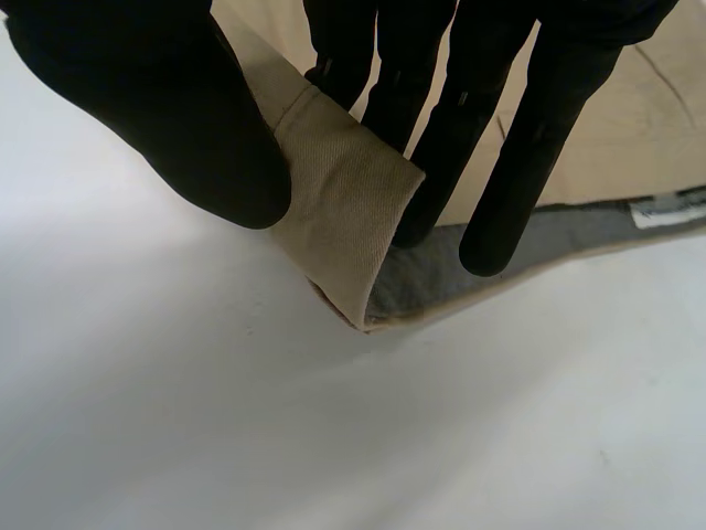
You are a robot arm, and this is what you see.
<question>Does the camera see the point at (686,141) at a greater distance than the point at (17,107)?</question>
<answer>yes</answer>
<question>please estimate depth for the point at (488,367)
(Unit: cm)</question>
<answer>23.4 cm</answer>
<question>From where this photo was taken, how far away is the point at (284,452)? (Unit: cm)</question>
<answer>21.2 cm</answer>
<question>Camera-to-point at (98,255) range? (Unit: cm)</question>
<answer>22.6 cm</answer>
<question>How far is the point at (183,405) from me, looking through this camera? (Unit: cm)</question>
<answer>21.2 cm</answer>
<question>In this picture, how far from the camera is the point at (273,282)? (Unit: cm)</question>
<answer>23.2 cm</answer>
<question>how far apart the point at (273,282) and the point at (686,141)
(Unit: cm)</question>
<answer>30.9 cm</answer>
